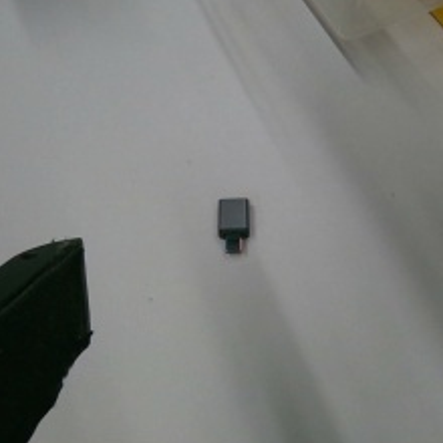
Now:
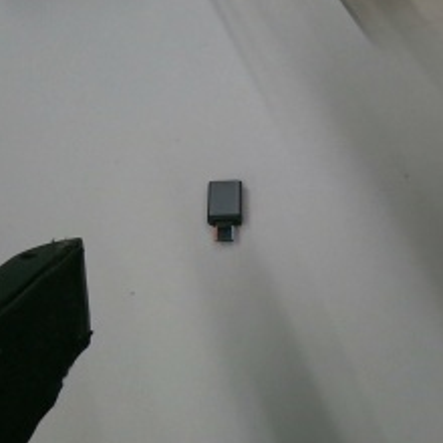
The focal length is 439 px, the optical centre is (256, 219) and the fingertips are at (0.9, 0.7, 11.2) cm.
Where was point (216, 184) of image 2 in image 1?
[225, 201]
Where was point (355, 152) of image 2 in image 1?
[348, 174]
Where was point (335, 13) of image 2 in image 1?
[327, 51]
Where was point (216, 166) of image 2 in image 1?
[223, 184]
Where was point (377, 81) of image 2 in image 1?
[366, 112]
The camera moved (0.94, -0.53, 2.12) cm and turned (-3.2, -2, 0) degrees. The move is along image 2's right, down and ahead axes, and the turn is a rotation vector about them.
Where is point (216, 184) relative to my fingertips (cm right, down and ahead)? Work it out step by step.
In image 1: (225, 201)
Lens distortion: small
Without the rotation = (225, 201) rotated by (3.2, 2, 0) degrees = (240, 176)
Shift in x = 240 - 216 = 24 px
Pixels from centre = 240 - 256 = -16 px
Depth = (focal length · move right - pixels from centre · move ahead) / shift = (439 · 0.94 - (-16) · 2.12) / 24 = (412.66 - (-33.92)) / 24 = 446.58 / 24 = 18.6 cm
Right of the camera = (x - centre x) · depth / focal length = (216 - 256) · 18.6 / 439 = -1.7 cm
Down from the camera = (y - centre y) · depth / focal length = (184 - 219) · 18.6 / 439 = -1.5 cm
Offset = (right, down, depth) - fingertips = (-1.7, -1.5, 18.6) - (0.9, 0.7, 11.2) = (-2.6, -2.2, 7.4) cm
If I closed now, would that point be between the fingertips? no
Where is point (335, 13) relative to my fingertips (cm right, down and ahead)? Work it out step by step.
In image 1: (327, 51)
Lens distortion: small
Without the rotation = (327, 51) rotated by (3.2, 2, 0) degrees = (345, 21)
Shift in x = 345 - 335 = 10 px
Pixels from centre = 345 - 256 = 89 px
Depth = (focal length · move right - pixels from centre · move ahead) / shift = (439 · 0.94 - 89 · 2.12) / 10 = (412.66 - 188.68) / 10 = 223.98 / 10 = 22.4 cm
Right of the camera = (x - centre x) · depth / focal length = (335 - 256) · 22.4 / 439 = 4.0 cm
Down from the camera = (y - centre y) · depth / focal length = (13 - 219) · 22.4 / 439 = -10.5 cm
Offset = (right, down, depth) - fingertips = (4.0, -10.5, 22.4) - (0.9, 0.7, 11.2) = (3.1, -11.2, 11.2) cm
If I closed now, would that point be between the fingertips? no
